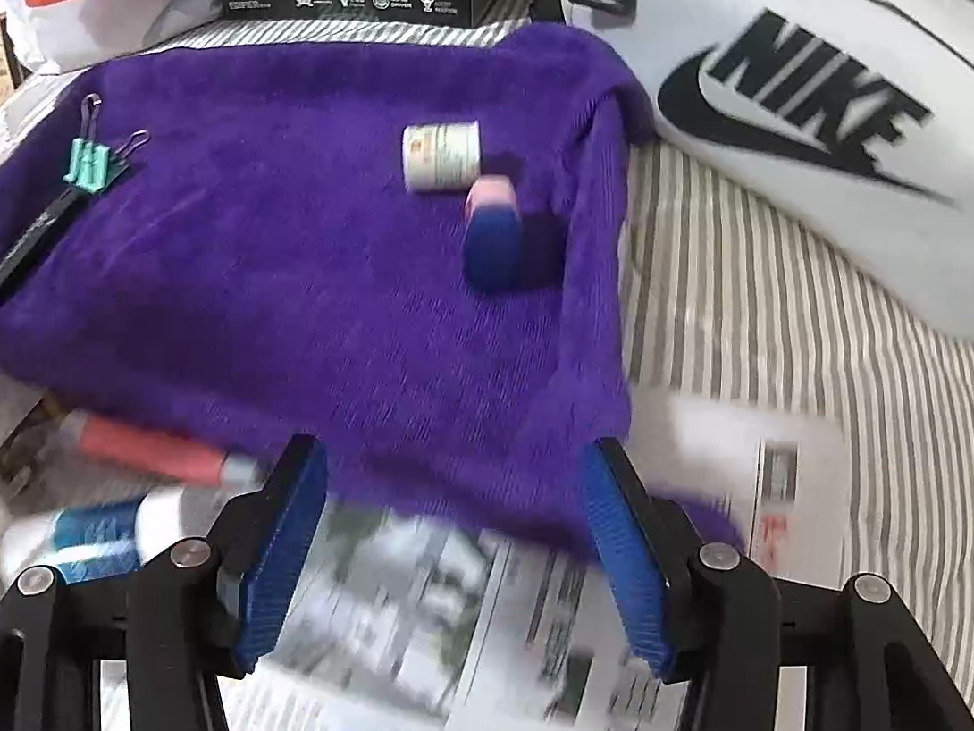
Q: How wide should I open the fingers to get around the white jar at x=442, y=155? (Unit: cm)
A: Close to 3.2 cm.
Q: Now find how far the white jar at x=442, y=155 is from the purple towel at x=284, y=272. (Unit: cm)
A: Close to 8.1 cm.
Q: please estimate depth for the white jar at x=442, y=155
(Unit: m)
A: I'd say 0.222 m.
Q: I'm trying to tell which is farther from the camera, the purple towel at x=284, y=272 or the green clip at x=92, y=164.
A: The green clip, by depth.
